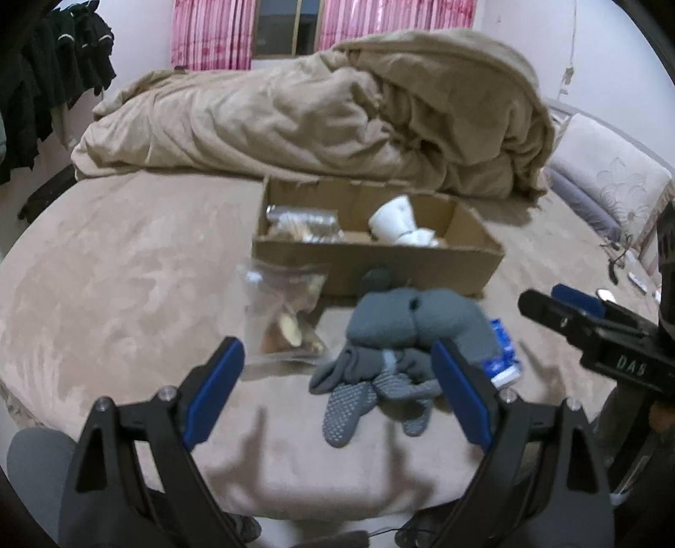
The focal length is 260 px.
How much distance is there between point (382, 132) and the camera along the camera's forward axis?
401 millimetres

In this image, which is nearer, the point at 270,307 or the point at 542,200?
the point at 270,307

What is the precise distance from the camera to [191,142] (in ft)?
1.285

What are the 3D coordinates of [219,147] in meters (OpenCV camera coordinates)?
(-0.210, -0.226, 0.393)

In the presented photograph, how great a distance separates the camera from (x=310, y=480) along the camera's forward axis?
135 millimetres

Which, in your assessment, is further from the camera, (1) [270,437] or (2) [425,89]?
(2) [425,89]

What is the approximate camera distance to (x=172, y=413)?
2.49 inches

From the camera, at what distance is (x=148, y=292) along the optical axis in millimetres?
214

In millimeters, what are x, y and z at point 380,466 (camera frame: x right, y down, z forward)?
(33, 141, 148)

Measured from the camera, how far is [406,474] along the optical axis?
14.4 cm

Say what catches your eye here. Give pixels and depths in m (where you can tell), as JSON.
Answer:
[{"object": "blue packet", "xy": [501, 350]}, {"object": "heaped beige duvet", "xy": [316, 110], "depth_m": 0.353}, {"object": "clear snack bag", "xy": [301, 226]}, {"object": "grey-white headboard", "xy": [603, 181]}, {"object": "open cardboard box", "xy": [371, 264], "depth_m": 0.215}]

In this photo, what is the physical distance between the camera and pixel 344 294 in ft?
0.789

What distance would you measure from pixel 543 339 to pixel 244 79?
79.2 centimetres

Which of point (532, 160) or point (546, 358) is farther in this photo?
point (532, 160)

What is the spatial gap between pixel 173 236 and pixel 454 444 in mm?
378

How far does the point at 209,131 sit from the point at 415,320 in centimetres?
46.4

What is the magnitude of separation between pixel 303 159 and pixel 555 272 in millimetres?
498

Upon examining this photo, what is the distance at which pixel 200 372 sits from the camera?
0.272ft
